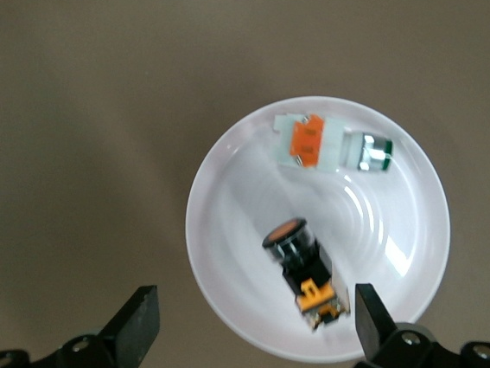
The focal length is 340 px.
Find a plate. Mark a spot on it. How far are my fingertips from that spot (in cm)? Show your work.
Where the fingertips would meet: at (256, 290), depth ~ 16.4 cm
Plate: at (381, 222), depth ~ 24.5 cm
Forward = object depth - fingertip depth = 24.5 - 16.4 = 8.1 cm
Right of the fingertips ~ 8.6 cm
Down from the fingertips ~ -2.0 cm
Distance = sqrt(forward**2 + right**2 + down**2) = sqrt(8.1**2 + 8.6**2 + (-2.0)**2) = 12.0 cm
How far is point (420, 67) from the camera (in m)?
0.25
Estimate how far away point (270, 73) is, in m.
0.26
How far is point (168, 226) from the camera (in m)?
0.27
